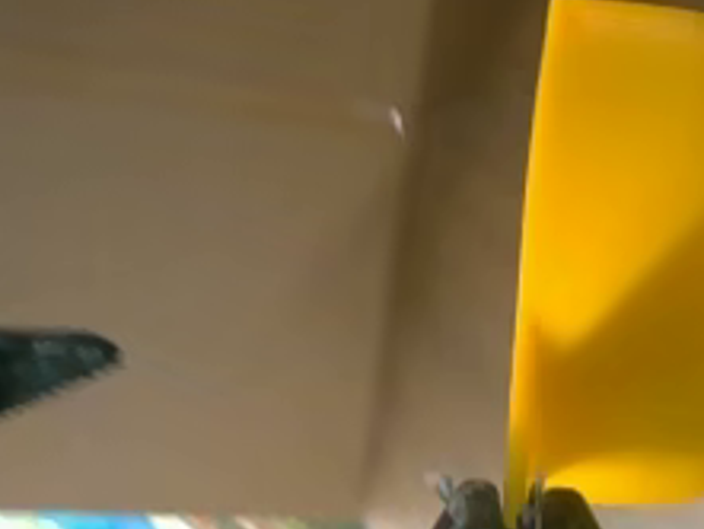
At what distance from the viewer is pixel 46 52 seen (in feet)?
3.000

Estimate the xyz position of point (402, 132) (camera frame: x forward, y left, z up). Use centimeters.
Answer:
(96.0, -4.9, 12.3)

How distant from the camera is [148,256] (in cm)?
96.8

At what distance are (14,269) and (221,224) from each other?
17.6 cm

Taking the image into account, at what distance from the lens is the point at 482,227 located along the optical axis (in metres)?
0.729

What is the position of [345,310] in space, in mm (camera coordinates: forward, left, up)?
(1001, 2, -41)

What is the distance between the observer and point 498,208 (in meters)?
0.700

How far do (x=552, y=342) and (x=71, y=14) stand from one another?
86.5 cm

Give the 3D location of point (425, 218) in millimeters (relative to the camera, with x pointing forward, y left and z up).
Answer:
(884, -65, 40)

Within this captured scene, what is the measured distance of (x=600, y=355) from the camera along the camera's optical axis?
111mm

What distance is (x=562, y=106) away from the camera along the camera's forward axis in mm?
117

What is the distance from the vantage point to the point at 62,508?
1.018m

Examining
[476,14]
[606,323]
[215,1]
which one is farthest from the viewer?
[215,1]

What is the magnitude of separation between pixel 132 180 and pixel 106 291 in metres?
0.103

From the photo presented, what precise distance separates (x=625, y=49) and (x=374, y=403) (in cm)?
91.1

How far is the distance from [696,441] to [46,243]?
896 millimetres

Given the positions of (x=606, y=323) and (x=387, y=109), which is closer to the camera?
(x=606, y=323)

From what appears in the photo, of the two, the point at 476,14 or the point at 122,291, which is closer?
the point at 476,14

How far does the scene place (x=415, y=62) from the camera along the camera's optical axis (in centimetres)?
94.4

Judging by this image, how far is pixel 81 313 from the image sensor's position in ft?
3.200

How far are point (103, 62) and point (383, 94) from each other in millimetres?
241

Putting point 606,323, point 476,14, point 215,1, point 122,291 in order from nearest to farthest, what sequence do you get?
point 606,323 → point 476,14 → point 215,1 → point 122,291

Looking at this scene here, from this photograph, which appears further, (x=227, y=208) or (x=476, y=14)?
(x=227, y=208)
